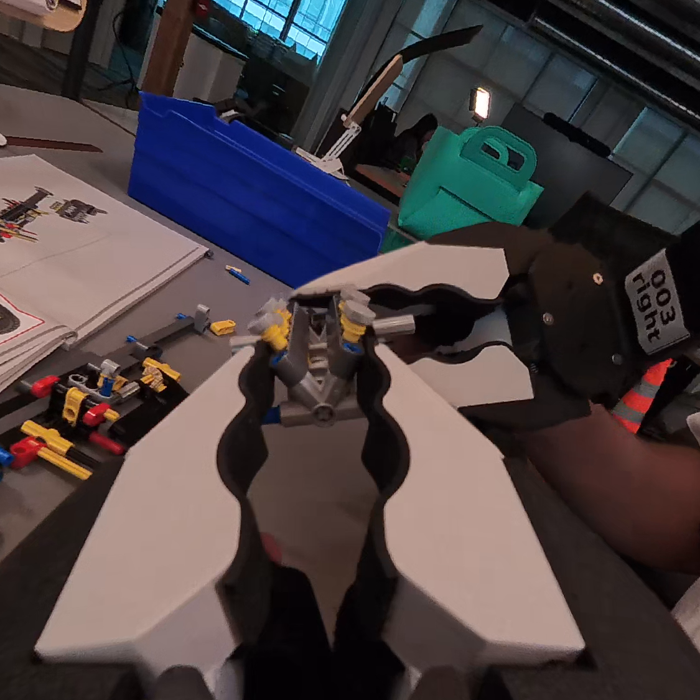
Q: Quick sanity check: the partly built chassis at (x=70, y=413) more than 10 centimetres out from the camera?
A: yes
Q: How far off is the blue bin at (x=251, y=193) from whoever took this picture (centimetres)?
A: about 54.4 centimetres
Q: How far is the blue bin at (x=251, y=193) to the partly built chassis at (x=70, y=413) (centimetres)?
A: about 36.9 centimetres
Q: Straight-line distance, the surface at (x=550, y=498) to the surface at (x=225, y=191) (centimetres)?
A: about 52.5 centimetres
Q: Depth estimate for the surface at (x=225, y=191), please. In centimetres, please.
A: about 54.7 centimetres
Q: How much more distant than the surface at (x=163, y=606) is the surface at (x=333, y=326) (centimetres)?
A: about 7.7 centimetres
